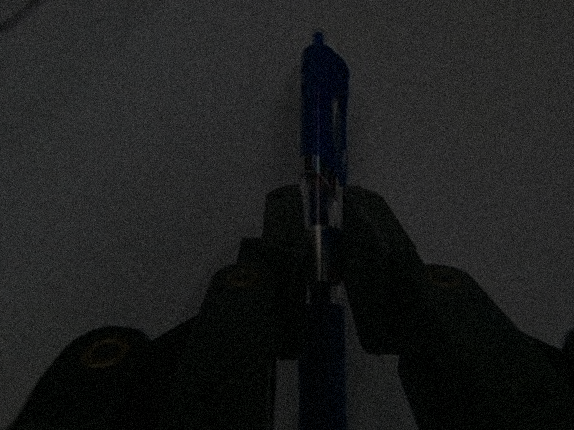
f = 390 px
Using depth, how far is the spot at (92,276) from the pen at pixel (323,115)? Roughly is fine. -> about 0.09 metres
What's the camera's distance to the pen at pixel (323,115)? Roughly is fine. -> about 0.11 metres
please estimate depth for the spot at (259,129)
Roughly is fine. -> about 0.15 metres
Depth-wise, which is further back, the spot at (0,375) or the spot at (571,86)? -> the spot at (571,86)
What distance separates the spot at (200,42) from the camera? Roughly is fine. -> about 0.16 metres
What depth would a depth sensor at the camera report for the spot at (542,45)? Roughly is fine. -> about 0.17 metres
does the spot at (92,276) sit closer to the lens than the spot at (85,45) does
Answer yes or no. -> yes
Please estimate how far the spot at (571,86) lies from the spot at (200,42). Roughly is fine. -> about 0.16 metres
